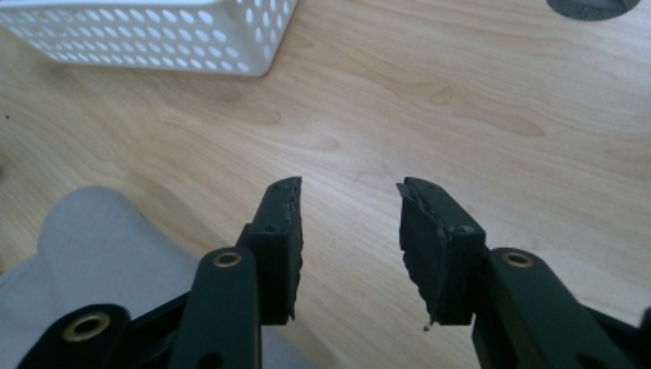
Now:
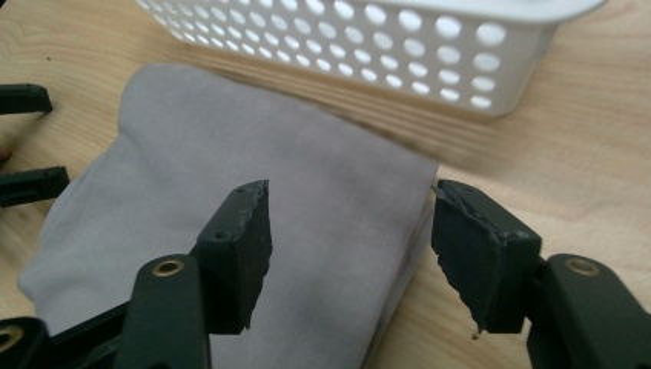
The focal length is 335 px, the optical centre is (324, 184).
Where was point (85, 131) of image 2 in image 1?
[21, 213]
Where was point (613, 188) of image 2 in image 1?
out of view
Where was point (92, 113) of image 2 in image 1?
[34, 194]
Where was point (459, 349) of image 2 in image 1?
out of view
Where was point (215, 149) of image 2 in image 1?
hidden
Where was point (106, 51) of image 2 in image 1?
[63, 126]
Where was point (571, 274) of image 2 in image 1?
on the gripper
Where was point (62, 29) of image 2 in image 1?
[27, 87]
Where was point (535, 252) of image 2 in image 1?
on the gripper
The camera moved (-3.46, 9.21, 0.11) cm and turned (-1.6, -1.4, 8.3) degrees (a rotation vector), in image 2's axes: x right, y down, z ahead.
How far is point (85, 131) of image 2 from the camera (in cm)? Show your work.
Same point in image 1: (21, 213)
Lens distortion: small
Corrected for the turn = (21, 213) rotated by (1.6, 1.4, -8.3) degrees = (43, 245)
Disparity in y = 245 - 131 = 114 px
Pixels from centre = 245 - 184 = 61 px
Depth = (focal length · move down - pixels from centre · move ahead) / disparity = (335 · 9.21 - 61 · 0.11) / 114 = (3085.35 - 6.71) / 114 = 3078.64 / 114 = 27.0 cm
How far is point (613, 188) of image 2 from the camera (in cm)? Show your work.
Same point in image 1: out of view, so can't triangulate
Depth ≈ 13.6 cm
